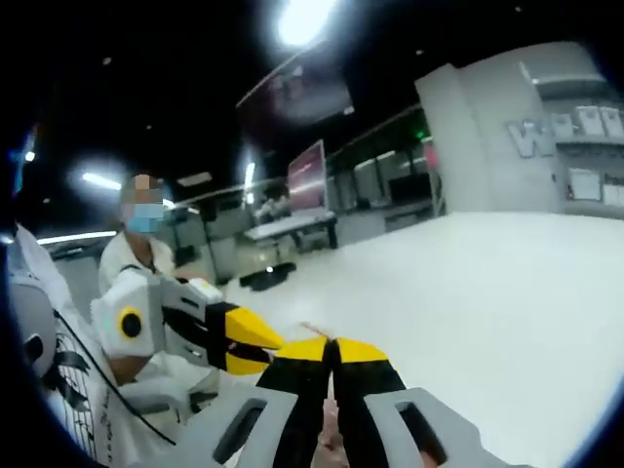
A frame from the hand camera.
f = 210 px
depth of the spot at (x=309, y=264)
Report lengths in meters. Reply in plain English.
The range from the camera to the spot at (x=309, y=264) is 0.62 m.

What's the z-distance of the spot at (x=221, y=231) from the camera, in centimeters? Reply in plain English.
Seen from the camera, the spot at (x=221, y=231) lies at a depth of 357 cm.

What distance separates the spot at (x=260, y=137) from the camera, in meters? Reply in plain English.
Looking through the camera, the spot at (x=260, y=137) is about 0.75 m away.

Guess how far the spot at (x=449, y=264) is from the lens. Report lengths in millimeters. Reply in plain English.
The spot at (x=449, y=264) lies at roughly 381 mm from the camera.

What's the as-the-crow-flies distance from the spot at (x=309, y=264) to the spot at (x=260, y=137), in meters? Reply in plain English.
The direct distance between the spot at (x=309, y=264) and the spot at (x=260, y=137) works out to 0.56 m.

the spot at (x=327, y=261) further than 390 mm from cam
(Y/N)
Y

